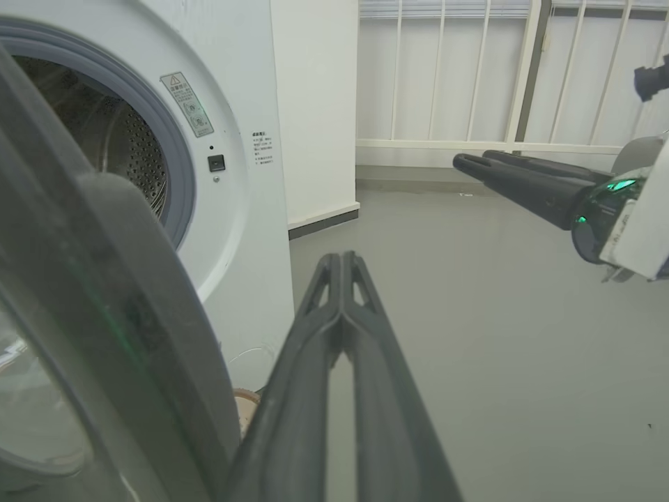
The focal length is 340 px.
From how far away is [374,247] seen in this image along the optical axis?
1263 mm

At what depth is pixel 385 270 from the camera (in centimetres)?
112.6

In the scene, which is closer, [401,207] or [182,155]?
[182,155]

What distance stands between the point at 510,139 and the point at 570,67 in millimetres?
395

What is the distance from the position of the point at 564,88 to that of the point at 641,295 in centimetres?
108.4

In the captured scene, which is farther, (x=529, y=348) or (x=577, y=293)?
(x=577, y=293)

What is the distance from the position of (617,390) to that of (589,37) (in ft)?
5.014

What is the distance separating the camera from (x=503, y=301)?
967 millimetres

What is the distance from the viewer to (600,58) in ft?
4.693

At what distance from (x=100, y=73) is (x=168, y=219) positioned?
0.190 m

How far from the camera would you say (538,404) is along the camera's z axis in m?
0.677

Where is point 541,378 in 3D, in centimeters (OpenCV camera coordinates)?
(45.2, 28.1, 73.1)

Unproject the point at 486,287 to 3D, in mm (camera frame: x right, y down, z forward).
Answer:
(461, 112, 1030)

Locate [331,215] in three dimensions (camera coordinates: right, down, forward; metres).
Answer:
(-0.015, -0.148, 1.410)

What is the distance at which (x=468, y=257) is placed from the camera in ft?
3.909

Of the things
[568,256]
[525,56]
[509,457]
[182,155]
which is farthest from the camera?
[525,56]

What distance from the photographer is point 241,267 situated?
56.0 centimetres

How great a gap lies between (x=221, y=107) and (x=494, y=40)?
1.548 metres

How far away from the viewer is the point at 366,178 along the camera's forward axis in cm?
192.8

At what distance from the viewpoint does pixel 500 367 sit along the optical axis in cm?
76.5

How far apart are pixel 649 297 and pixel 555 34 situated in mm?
1205

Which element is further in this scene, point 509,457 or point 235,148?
point 509,457

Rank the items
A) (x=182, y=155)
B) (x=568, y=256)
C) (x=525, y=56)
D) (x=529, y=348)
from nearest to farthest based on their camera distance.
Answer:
(x=182, y=155) → (x=529, y=348) → (x=568, y=256) → (x=525, y=56)
